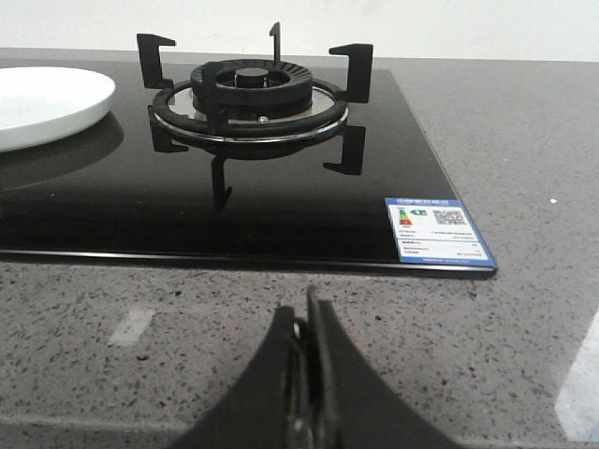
Could you tell me how far apart pixel [219, 327] and the label sticker at [437, 229] really are?
1) 13.2 cm 2) 92.4 cm 3) 48.4 cm 4) 25.3 cm
Answer:
1) 13.2 cm
I want the one farther from the camera, pixel [368, 428] or the label sticker at [437, 229].
1) the label sticker at [437, 229] 2) pixel [368, 428]
Answer:
1) the label sticker at [437, 229]
Estimate the distance from the camera to pixel [593, 237].
1) 26.8 cm 2) 17.7 cm
Answer:
1) 26.8 cm
Give me the range from the camera to pixel [437, 375].
1) 3.9 cm 2) 8.3 cm 3) 17.9 cm
Answer:
3) 17.9 cm
Work out how far pixel [347, 380] is from the camera's viewpoint.
1) 5.0 cm 2) 11.9 cm 3) 7.7 cm 4) 3.2 cm
Answer:
3) 7.7 cm
Which one is farther, camera-wise: pixel [248, 323] or pixel [167, 17]?
1) pixel [248, 323] 2) pixel [167, 17]
Answer:
2) pixel [167, 17]
Estimate the camera's range to pixel [219, 327].
1) 29.1 cm 2) 42.5 cm 3) 19.9 cm
Answer:
3) 19.9 cm
Based on this photo, what's the distance between pixel [248, 323] and pixel [167, 17]?
1) 30.2 cm 2) 15.6 cm 3) 58.5 cm
Answer:
3) 58.5 cm
